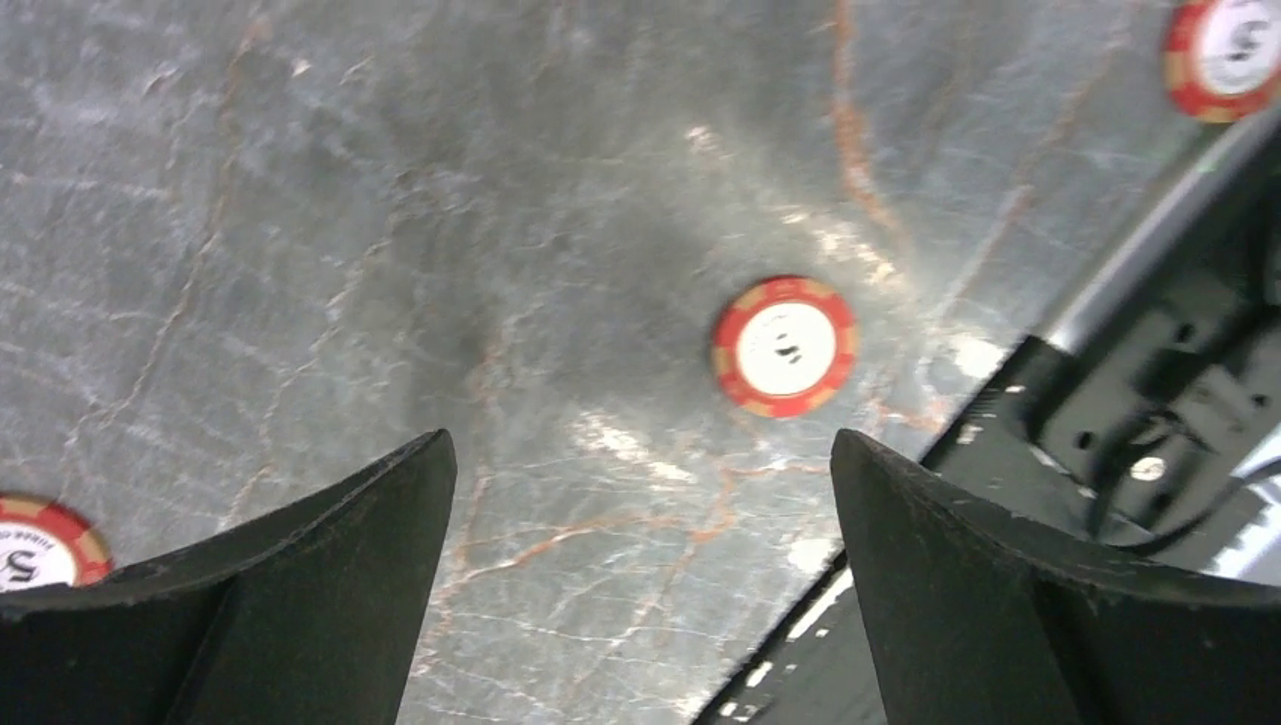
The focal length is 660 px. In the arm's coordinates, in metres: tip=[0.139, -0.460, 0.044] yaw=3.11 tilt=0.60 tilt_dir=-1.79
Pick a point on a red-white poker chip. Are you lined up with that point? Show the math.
Red-white poker chip: at (55, 552)
Where the gripper would land if it went straight down: (628, 400)
Offset right in the picture ≈ -0.151 m
Offset up in the picture ≈ -0.033 m
Picture right, in the arm's axes = (cos(yaw), sin(yaw)) = (cos(3.11), sin(3.11)) = (-1.000, 0.032)
Picture up, in the arm's axes = (-sin(yaw), cos(yaw)) = (-0.032, -1.000)
Move = offset right × picture right + offset up × picture up = -0.151 × (-1.000, 0.032) + (-0.033) × (-0.032, -1.000) = (0.152, 0.028) m
New position = tip + move = (0.139, -0.460) + (0.152, 0.028) = (0.291, -0.432) m
Distance to move = √(0.152² + 0.028²) = 0.155 m
Lined up (within 0.02 m)? 0.155 ≥ 0.02, so no
